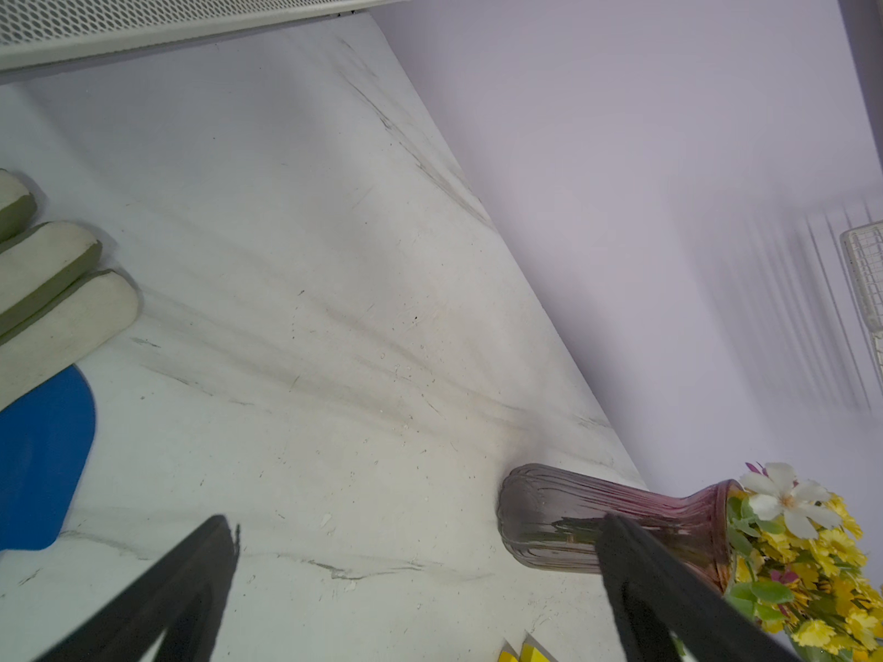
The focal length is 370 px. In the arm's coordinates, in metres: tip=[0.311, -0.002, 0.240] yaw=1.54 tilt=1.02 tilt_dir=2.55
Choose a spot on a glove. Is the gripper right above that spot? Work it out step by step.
Glove: at (9, 307)
Spot straight below the gripper: (207, 493)
Offset right in the image ≈ -0.119 m
Offset up in the image ≈ 0.095 m
Image right, in the arm's axes = (cos(yaw), sin(yaw)) = (cos(1.54), sin(1.54)) = (0.031, 1.000)
Image up, in the arm's axes = (-sin(yaw), cos(yaw)) = (-1.000, 0.031)
Move = offset right · image right + offset up · image up = -0.119 · (0.031, 1.000) + 0.095 · (-1.000, 0.031) = (-0.099, -0.116) m
Goal = tip + move = (0.311, -0.002) + (-0.099, -0.116) = (0.212, -0.118) m
Distance to move = √((-0.099)² + (-0.116)²) = 0.153 m
Lined up (within 0.02 m)? 0.153 ≥ 0.02, so no
